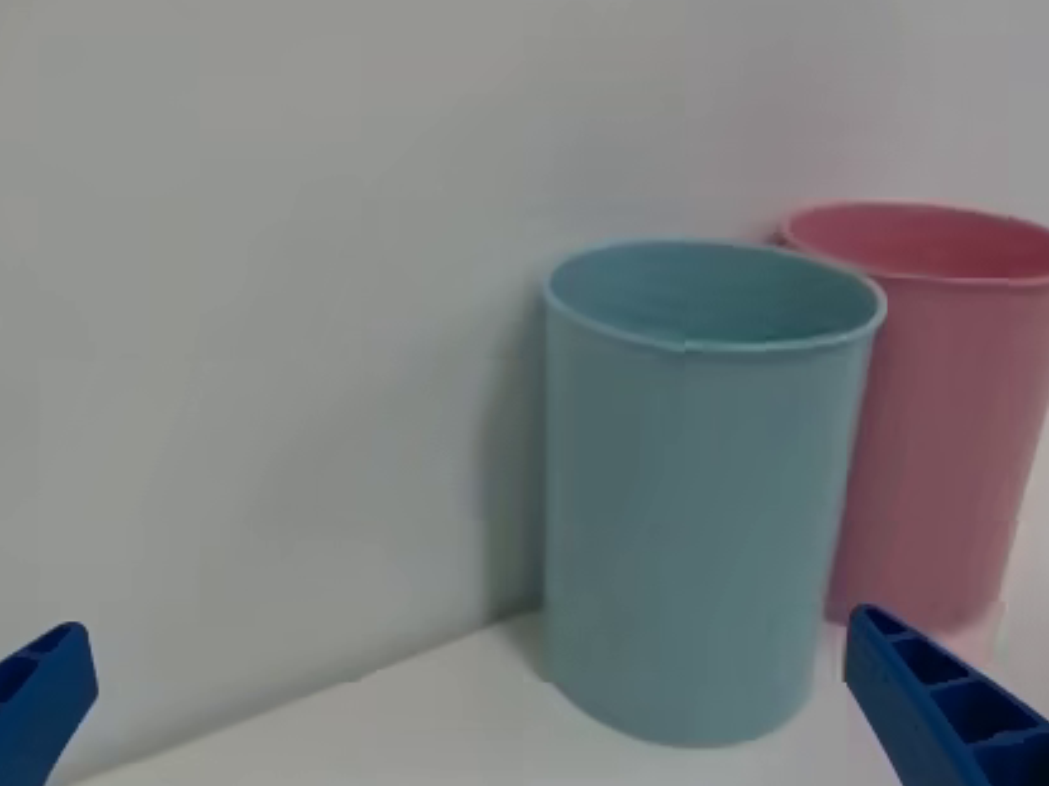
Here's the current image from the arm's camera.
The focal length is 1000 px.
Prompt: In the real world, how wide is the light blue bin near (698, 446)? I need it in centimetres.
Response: 14.4 centimetres

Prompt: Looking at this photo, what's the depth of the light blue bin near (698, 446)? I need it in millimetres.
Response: 437 millimetres

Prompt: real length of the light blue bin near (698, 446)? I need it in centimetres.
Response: 26.6 centimetres

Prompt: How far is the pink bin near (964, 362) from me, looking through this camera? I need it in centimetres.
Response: 51.5 centimetres

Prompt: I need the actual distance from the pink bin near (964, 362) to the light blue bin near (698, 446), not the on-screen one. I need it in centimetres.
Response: 17.8 centimetres

